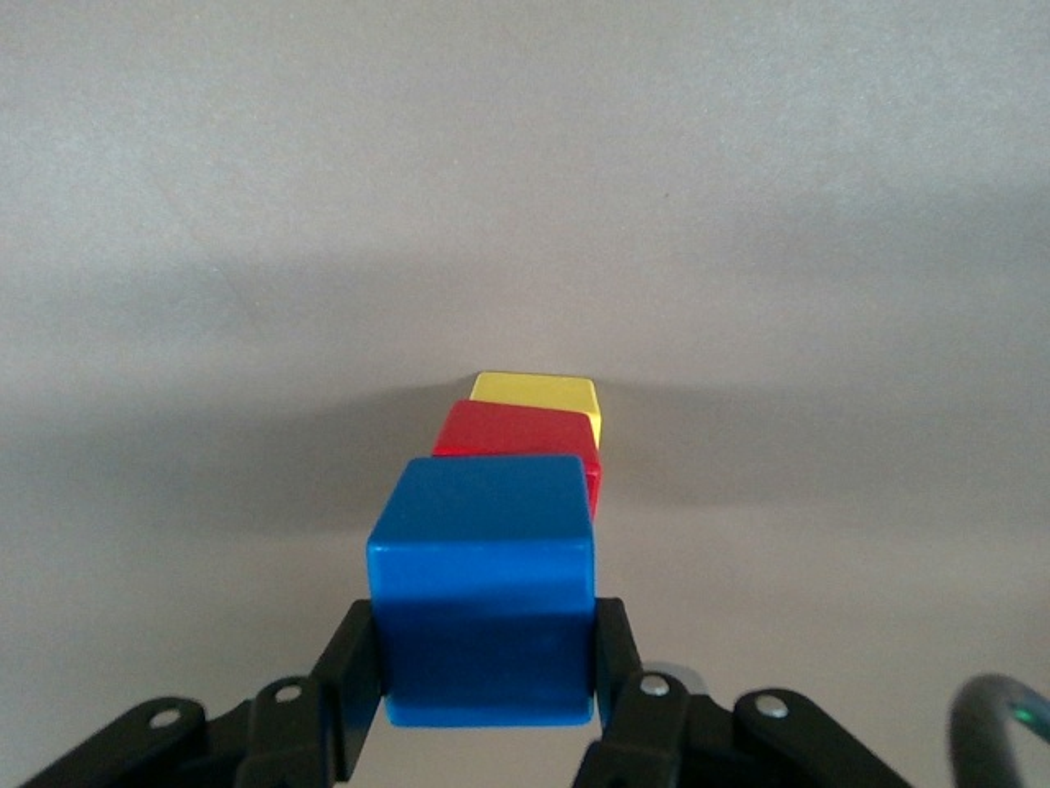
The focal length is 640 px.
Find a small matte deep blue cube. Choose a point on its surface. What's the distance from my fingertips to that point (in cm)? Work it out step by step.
Where the fingertips would meet: pixel (487, 628), depth ≈ 16.4 cm
Small matte deep blue cube: pixel (486, 586), depth ≈ 14.0 cm
Forward = object depth − fingertip depth = 14.0 − 16.4 = -2.4 cm
Right of the fingertips ≈ 0.1 cm
Down from the fingertips ≈ -1.8 cm
Straight-line distance = √(forward² + right² + down²) = √((-2.4)² + 0.1² + (-1.8)²) = 3.0 cm
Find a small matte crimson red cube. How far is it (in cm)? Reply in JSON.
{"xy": [520, 448], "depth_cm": 19.5}
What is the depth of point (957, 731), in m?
0.323
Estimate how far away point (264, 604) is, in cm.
31.3
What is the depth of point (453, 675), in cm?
14.6
